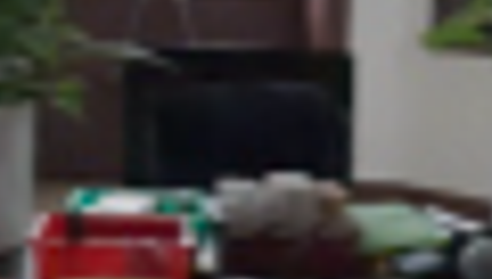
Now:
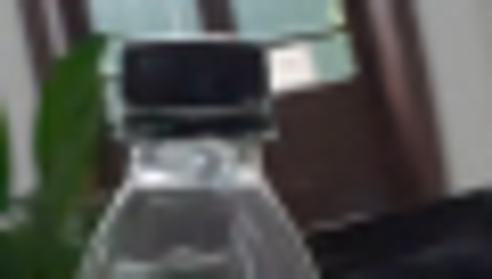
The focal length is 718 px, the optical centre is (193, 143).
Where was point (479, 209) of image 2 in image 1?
[340, 71]
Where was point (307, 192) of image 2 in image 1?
hidden
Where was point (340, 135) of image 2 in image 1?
[255, 42]
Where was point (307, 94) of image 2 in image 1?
out of view
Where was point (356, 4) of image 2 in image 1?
out of view
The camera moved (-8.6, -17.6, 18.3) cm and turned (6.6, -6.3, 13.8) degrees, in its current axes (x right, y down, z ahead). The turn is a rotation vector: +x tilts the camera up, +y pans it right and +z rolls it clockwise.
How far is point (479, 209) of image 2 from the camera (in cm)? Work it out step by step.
In image 1: (340, 71)
Lens distortion: too large to triangulate
Estimated depth ≈ 109.0 cm
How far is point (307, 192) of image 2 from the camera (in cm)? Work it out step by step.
In image 1: hidden, so can't triangulate
Estimated depth ≈ 357.1 cm
